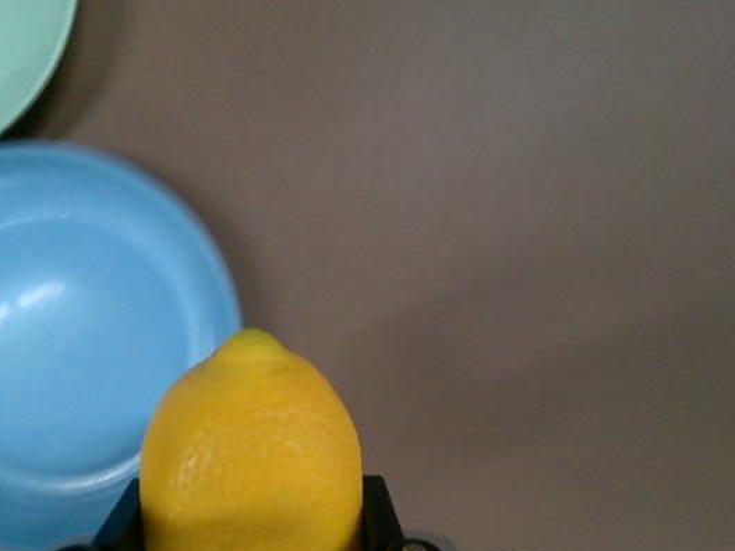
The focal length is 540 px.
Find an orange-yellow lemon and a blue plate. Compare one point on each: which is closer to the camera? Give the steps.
Orange-yellow lemon: at (251, 491), depth ≈ 13.2 cm
Blue plate: at (25, 336), depth ≈ 28.2 cm
Depths: 13.2 < 28.2
Closer: orange-yellow lemon
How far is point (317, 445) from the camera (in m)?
0.138
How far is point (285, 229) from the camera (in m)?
0.290
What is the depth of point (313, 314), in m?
0.292
